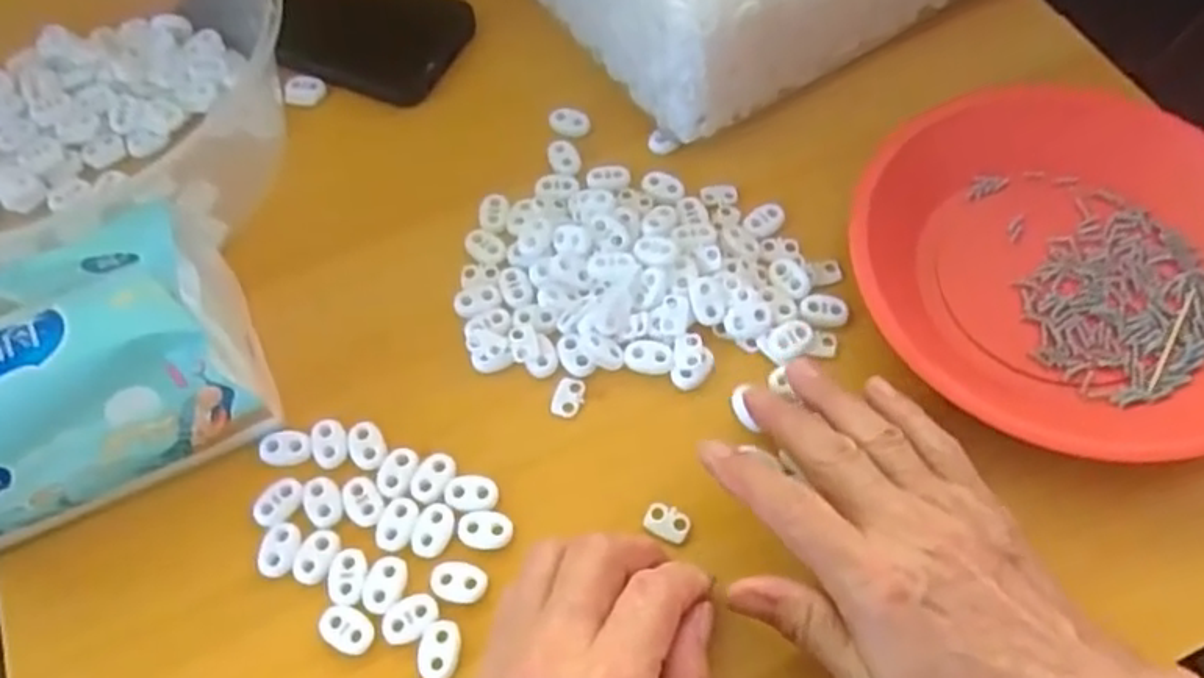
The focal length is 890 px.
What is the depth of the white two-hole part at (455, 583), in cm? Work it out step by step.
Opposite edges: (429, 582), (488, 582)
Actual size ~ 2.4 cm
Size in pixels = 488 - 429 = 59 px
Depth = focal length * actual size / size in pixels = 890 * 2.4 / 59 = 36.2 cm
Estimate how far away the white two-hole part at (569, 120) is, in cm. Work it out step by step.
Opposite edges: (548, 122), (590, 122)
Actual size ~ 2.3 cm
Size in pixels = 590 - 548 = 42 px
Depth = focal length * actual size / size in pixels = 890 * 2.3 / 42 = 48.7 cm
